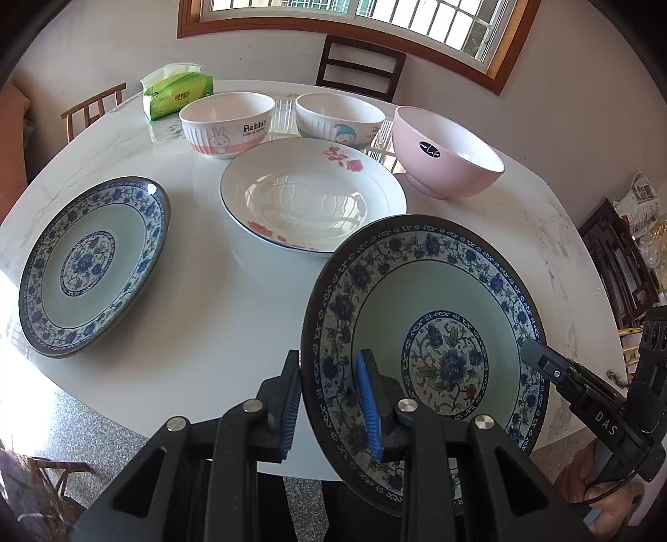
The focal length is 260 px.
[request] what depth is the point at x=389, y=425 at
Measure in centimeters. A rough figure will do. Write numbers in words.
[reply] seven centimetres
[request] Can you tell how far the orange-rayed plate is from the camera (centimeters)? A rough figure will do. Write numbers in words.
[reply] not in this picture
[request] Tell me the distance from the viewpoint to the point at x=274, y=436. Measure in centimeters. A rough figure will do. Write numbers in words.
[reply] seven centimetres
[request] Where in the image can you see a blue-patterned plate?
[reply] x=421, y=317
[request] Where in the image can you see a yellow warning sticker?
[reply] not in view
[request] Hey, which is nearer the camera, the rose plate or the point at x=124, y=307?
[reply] the point at x=124, y=307
